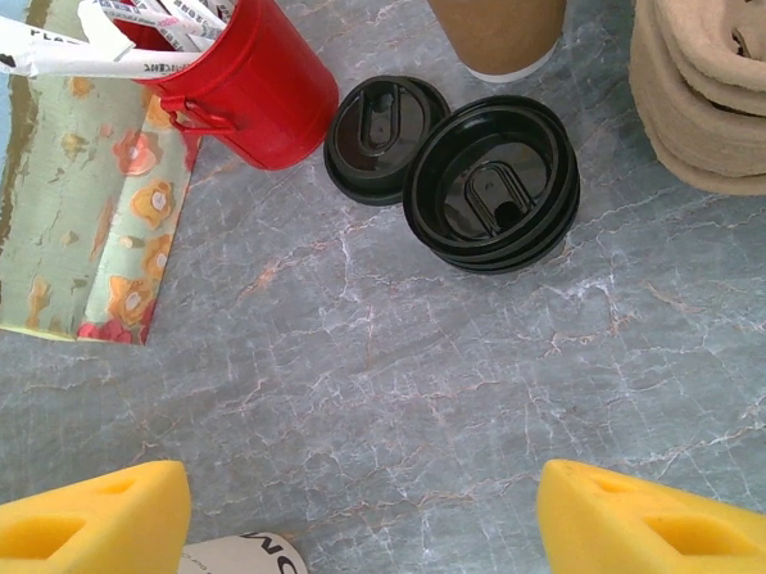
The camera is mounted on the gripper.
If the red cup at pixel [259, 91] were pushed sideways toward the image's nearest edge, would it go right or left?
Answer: Left.
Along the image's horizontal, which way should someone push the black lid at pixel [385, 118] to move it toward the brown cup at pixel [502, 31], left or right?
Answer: Right.
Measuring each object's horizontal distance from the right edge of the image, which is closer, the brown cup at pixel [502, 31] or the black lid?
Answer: The brown cup.
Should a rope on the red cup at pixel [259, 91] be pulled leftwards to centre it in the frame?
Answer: No.
